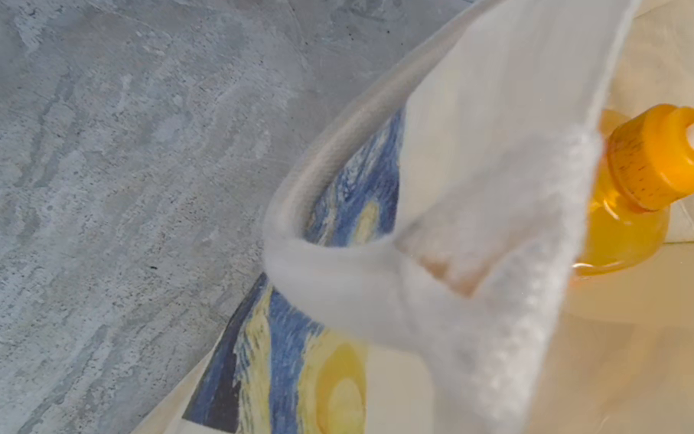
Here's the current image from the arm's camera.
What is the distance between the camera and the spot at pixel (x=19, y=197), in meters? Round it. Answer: ~0.33 m.
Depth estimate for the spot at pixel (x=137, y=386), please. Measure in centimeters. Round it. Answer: ~31 cm.
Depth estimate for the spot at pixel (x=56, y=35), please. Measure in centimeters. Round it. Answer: ~36 cm.
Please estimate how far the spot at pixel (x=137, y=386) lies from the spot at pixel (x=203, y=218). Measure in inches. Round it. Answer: ~4 in.
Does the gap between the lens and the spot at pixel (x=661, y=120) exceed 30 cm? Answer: No.
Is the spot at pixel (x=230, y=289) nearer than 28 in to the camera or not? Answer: Yes.
